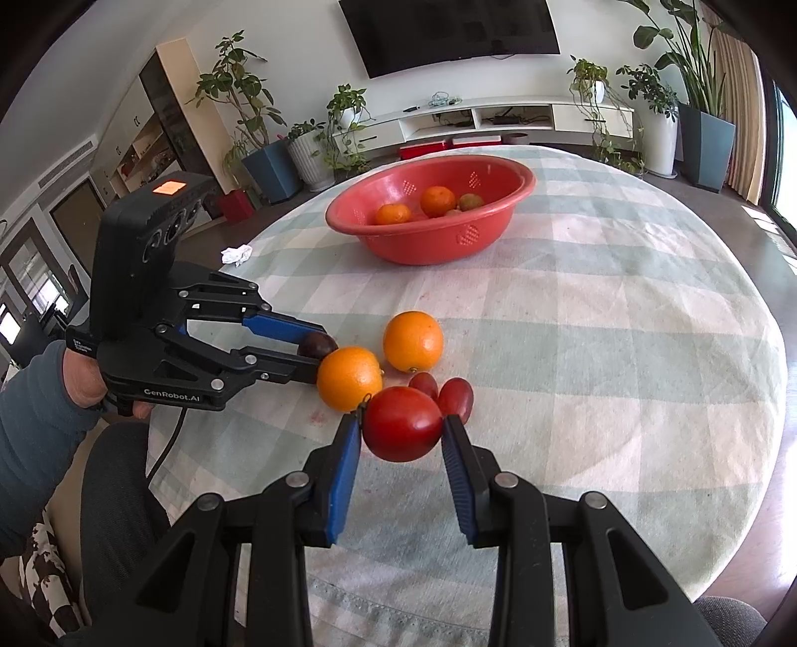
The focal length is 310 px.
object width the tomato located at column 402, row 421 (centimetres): 3.1
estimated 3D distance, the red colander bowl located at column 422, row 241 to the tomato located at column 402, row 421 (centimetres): 14.8
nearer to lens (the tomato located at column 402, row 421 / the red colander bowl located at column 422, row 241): tomato
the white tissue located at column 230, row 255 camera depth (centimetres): 38.2
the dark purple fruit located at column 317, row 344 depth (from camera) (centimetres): 20.1
